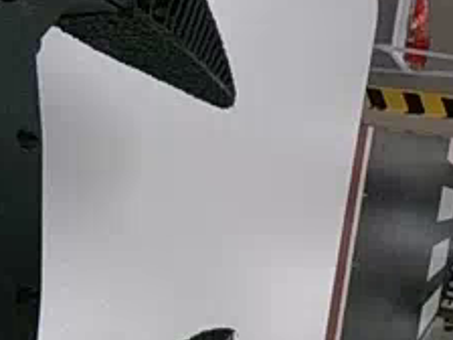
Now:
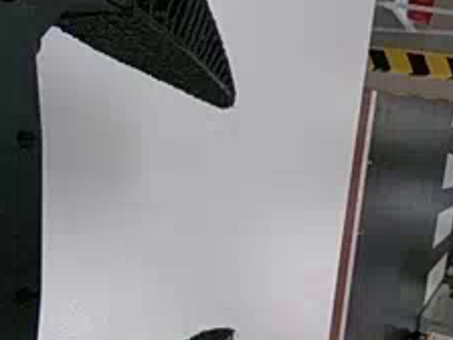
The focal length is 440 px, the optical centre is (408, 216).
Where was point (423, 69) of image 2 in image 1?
[418, 108]
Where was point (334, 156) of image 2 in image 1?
[328, 204]
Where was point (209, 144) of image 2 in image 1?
[209, 202]
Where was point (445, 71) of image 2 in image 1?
[440, 110]
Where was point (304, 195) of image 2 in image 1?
[297, 243]
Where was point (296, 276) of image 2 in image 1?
[287, 320]
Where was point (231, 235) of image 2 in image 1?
[226, 285]
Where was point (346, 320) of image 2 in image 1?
out of view
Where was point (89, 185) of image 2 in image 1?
[99, 246]
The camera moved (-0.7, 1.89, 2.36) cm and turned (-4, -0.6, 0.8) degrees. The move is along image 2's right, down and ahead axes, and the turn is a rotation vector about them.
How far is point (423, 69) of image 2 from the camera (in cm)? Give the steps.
Same point in image 1: (418, 108)
Lens distortion: small
With the camera's turn undone = (418, 108) rotated by (4, 0.6, -0.8) degrees = (421, 75)
Disparity in y = 75 - 69 = 6 px, too small to triangulate
Estimated depth ≈ 201.9 cm
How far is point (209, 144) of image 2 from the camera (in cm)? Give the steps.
Same point in image 1: (209, 202)
Lens distortion: small
With the camera's turn undone = (209, 202) rotated by (4, 0.6, -0.8) degrees = (213, 174)
Disparity in y = 174 - 144 = 30 px
Pixels from centre = 174 - 216 = -42 px
Depth = (focal length × move down - pixels from centre × move ahead) / disparity = (440 × 1.89 - (-42) × 2.36) / 30 = (831.6 - (-99.12)) / 30 = 930.72 / 30 = 31.0 cm
